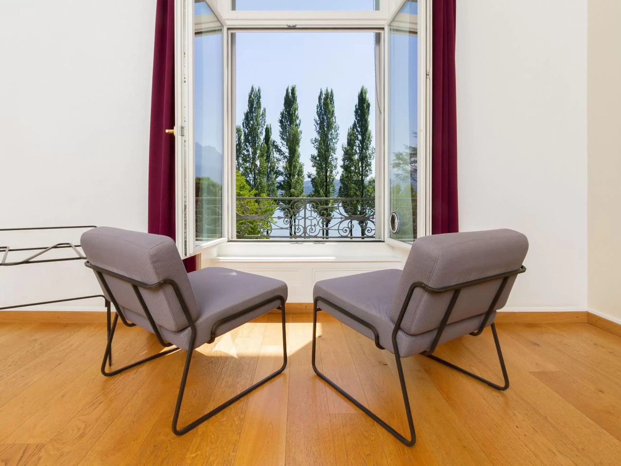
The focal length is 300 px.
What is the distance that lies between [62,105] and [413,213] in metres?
2.61

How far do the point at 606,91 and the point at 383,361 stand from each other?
2.32 m

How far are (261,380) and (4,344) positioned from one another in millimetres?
1690

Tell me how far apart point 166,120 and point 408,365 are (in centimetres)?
206

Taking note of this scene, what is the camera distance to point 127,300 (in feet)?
3.99

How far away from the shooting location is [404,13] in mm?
2235

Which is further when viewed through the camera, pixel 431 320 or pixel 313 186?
pixel 313 186

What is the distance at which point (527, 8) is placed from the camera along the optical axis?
88.2 inches

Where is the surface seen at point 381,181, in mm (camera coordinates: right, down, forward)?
(626, -458, 2723)

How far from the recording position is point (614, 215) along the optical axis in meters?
2.10

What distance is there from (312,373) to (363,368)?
0.91 ft

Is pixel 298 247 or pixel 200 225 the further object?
pixel 298 247

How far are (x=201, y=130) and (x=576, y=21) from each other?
2.77 meters

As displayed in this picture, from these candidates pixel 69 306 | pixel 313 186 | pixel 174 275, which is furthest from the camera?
pixel 313 186

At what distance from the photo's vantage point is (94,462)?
0.97 meters

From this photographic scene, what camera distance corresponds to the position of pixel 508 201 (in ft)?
7.49

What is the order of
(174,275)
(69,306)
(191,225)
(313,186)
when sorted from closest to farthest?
(174,275), (191,225), (69,306), (313,186)

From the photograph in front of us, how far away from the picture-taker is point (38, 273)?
2.11m

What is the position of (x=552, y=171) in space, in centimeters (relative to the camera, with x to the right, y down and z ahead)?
(174, -44, 227)

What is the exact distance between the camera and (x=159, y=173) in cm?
200

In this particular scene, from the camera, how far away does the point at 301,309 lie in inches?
93.2

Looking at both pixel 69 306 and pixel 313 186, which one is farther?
pixel 313 186

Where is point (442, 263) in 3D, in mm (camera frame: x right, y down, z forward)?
(422, 98, 996)
